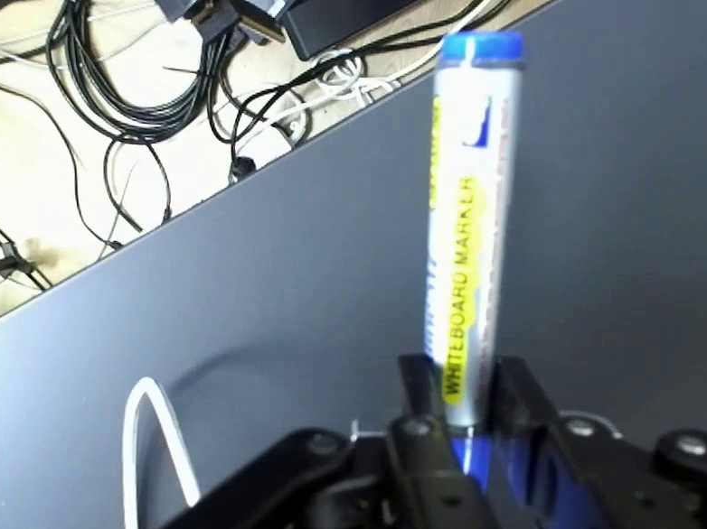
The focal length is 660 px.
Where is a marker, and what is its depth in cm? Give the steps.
Pixel: (474, 244)
Edge pixels: (427, 226), (504, 231)
Size in the image = sqrt((504 - 427)^2 + (231 - 226)^2) = 77 px
Actual size ≈ 1.7 cm
Distance = focal length * actual size / size in the image = 660 * 1.7 / 77 = 14.6 cm
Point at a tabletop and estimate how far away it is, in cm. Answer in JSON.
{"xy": [305, 261], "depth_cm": 28.3}
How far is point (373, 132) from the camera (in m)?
0.265
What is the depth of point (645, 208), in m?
0.257
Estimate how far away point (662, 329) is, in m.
0.269
